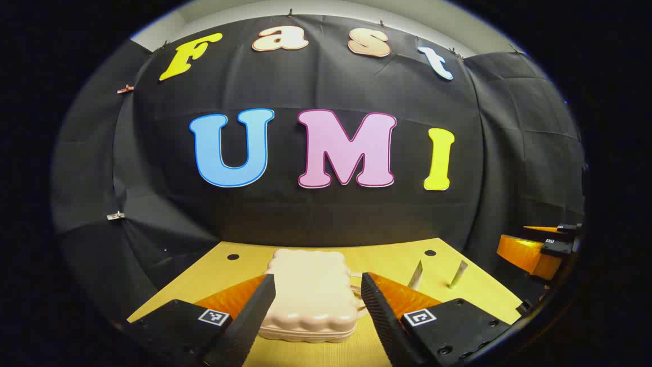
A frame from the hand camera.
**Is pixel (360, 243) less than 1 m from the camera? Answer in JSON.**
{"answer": true}

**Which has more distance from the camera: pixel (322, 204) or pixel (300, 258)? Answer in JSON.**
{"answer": "pixel (322, 204)"}

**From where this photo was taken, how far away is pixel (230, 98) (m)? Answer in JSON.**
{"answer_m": 0.550}

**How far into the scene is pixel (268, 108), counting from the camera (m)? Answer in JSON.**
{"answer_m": 0.578}

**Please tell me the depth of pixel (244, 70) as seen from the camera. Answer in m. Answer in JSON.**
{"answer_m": 0.531}

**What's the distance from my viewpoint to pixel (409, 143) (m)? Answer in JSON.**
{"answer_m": 0.645}

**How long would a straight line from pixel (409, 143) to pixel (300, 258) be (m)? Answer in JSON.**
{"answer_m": 0.610}

